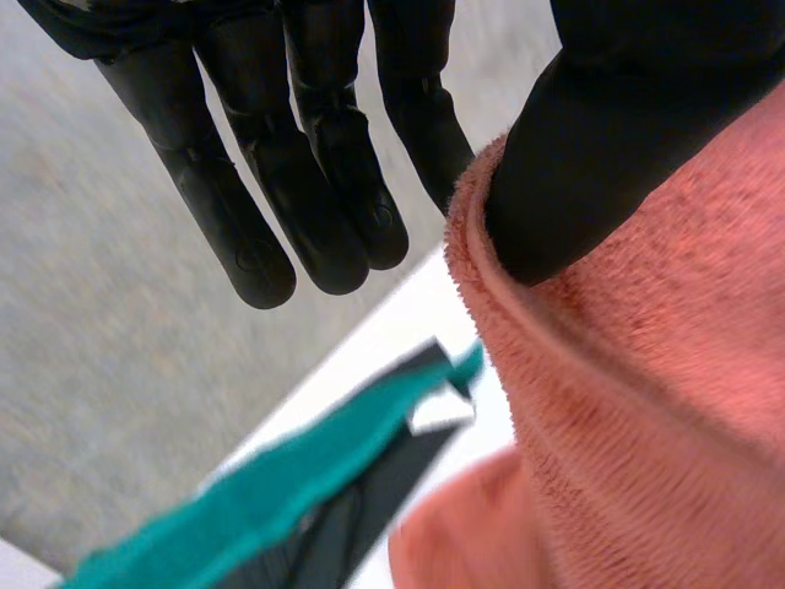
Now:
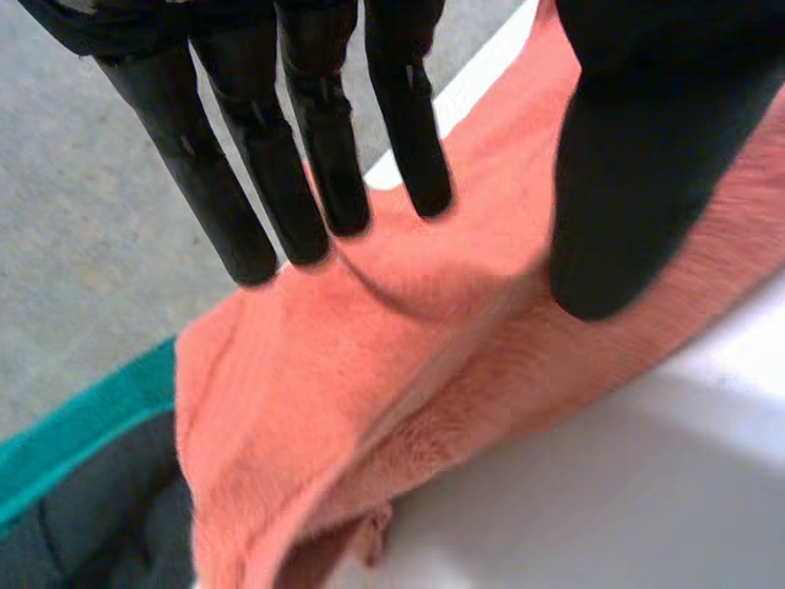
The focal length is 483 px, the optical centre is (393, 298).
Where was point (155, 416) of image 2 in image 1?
[268, 547]
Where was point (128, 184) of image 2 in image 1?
[201, 278]
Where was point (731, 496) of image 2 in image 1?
out of view
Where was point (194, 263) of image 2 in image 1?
[251, 350]
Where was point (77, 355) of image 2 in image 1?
[137, 432]
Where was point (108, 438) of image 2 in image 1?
[228, 565]
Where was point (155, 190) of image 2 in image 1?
[224, 284]
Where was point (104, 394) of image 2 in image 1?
[211, 512]
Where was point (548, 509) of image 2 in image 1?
out of view
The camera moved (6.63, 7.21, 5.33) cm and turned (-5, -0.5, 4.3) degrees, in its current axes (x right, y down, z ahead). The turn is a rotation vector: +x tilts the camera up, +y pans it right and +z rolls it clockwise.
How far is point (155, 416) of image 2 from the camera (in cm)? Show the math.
Same point in image 1: (268, 547)
Lens distortion: small
Without the rotation = (268, 547) rotated by (5, 0.5, -4.3) degrees = (294, 503)
Shift in x = 294 - 155 = 139 px
Pixels from centre = 294 - 393 = -99 px
Depth = (focal length * move right - pixels from centre * move ahead) / shift = (483 * 6.63 - (-99) * 5.33) / 139 = (3202.29 - (-527.67)) / 139 = 3729.96 / 139 = 26.8 cm
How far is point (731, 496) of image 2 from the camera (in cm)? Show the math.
Same point in image 1: out of view, so can't triangulate
Depth ~ 11.1 cm
